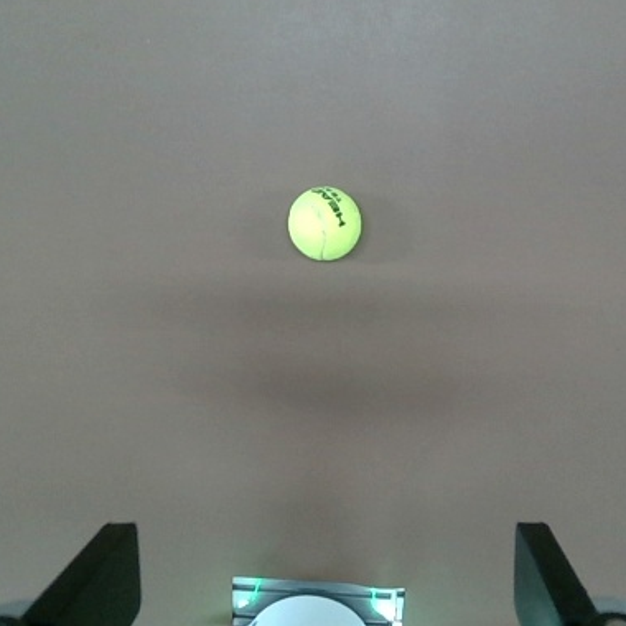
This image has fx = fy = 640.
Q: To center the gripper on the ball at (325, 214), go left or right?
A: Left, as far as I can tell.
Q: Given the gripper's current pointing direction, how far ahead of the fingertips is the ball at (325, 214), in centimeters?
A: Approx. 40.3 centimeters.
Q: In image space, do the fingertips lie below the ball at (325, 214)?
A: Yes.
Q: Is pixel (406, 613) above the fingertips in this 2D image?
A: No.
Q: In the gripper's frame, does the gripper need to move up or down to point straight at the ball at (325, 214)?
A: Move the gripper up.
